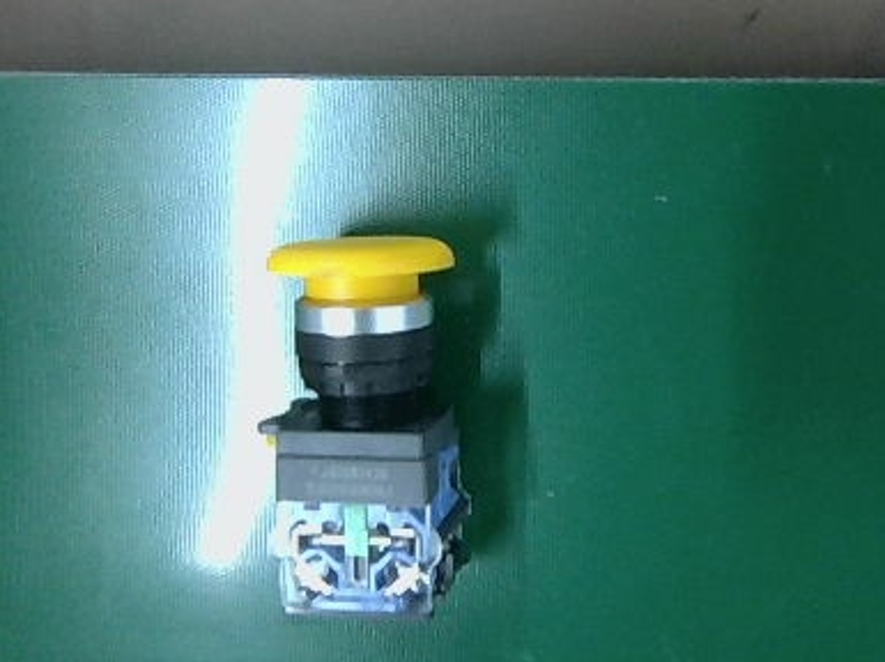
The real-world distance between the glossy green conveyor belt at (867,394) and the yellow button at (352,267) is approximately 0.115 metres.
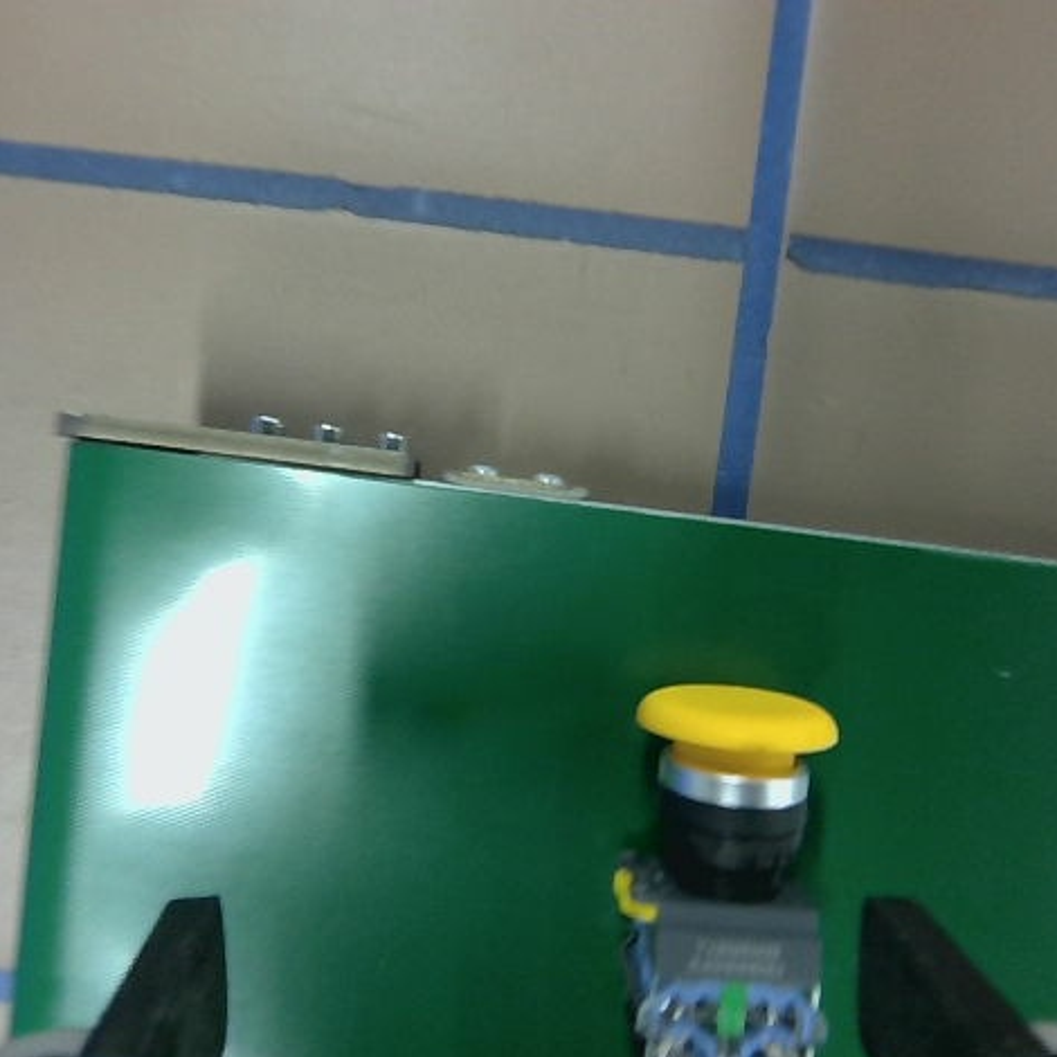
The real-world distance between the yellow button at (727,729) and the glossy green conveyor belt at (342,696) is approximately 0.085 metres.
